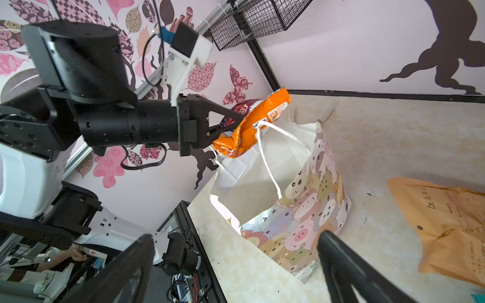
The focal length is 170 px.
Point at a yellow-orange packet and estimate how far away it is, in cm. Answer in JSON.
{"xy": [233, 145], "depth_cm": 23.1}
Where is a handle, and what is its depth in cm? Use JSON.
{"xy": [261, 123], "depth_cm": 22.5}
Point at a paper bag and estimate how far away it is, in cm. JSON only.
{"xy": [430, 201], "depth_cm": 27.8}
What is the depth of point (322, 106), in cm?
65.3
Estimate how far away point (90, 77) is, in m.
0.158
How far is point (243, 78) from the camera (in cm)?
83.3
